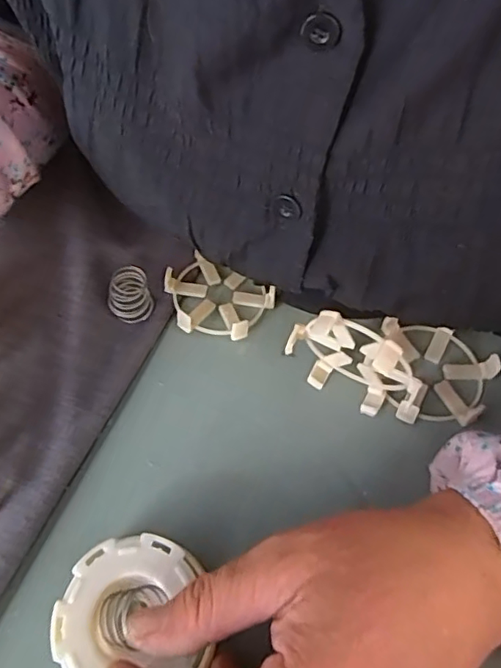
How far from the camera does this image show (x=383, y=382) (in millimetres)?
289

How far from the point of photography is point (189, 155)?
22.9 cm

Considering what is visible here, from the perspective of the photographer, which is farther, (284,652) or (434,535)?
(434,535)

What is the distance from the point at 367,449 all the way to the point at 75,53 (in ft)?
0.76

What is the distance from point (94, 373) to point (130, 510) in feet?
0.24

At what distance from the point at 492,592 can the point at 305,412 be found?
0.389 ft

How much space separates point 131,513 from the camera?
0.886 feet

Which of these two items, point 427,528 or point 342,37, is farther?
point 427,528

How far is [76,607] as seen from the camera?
9.19 inches

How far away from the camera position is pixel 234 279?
33.5 cm

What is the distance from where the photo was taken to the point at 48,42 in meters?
0.25

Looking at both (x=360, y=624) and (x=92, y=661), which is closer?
(x=360, y=624)

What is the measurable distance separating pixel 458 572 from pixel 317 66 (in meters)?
0.18

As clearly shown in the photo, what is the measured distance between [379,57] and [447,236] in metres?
0.07

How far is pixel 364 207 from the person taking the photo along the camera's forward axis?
0.700 ft

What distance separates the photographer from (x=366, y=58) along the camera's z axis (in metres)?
0.18

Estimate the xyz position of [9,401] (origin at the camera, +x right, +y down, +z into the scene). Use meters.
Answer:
(-0.130, 0.036, 0.294)

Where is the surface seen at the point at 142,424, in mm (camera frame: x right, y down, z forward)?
(-57, 47, 294)

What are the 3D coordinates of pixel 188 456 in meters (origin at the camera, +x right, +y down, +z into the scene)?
(-0.032, 0.062, 0.287)

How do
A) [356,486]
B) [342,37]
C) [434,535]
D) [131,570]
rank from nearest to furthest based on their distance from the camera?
[342,37]
[434,535]
[131,570]
[356,486]

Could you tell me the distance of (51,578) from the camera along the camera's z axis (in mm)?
256

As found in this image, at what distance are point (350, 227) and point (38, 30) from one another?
173 millimetres

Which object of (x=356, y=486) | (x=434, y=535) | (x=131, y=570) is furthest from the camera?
(x=356, y=486)
